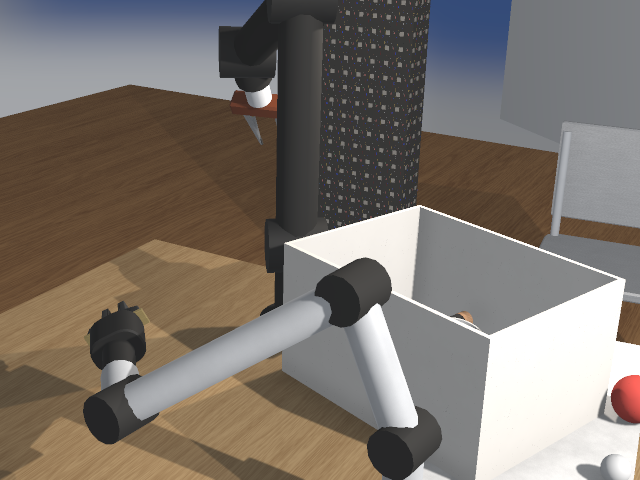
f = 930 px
The z-distance from the camera to the ball at x=615, y=467 is 1.22 meters.
The estimated depth of the spot at x=310, y=352 from the camera is 1.43 meters.
Of the spot at x=334, y=232 and the spot at x=57, y=468, the one farther from the camera is the spot at x=334, y=232.
The spot at x=51, y=137 has a depth from the camera of 5.84 meters.
In terms of distance to the camera, between the spot at x=41, y=281 and the spot at x=419, y=387 the larger belongs to the spot at x=41, y=281.
The scene depth at the spot at x=108, y=435 is 1.09 meters.
